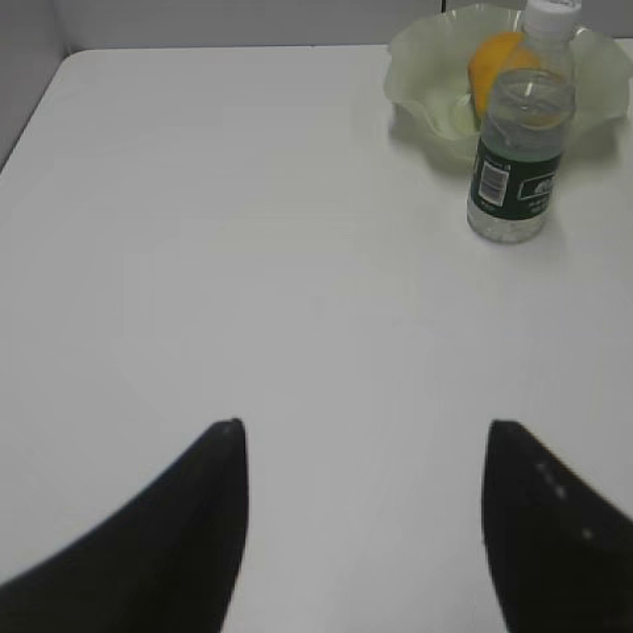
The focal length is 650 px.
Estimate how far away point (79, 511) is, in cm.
35.1
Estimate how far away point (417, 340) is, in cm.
42.5
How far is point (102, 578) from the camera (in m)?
0.07
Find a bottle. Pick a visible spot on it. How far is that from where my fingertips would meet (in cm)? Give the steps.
Where the fingertips would meet: pixel (364, 485), depth: about 12.0 cm
Bottle: pixel (526, 124), depth: about 41.2 cm
Forward = object depth - fingertip depth = 41.2 - 12.0 = 29.2 cm
Right of the fingertips: about 10.9 cm
Down from the fingertips: about -14.3 cm
Distance = sqrt(forward^2 + right^2 + down^2) = sqrt(29.2^2 + 10.9^2 + (-14.3)^2) = 34.3 cm
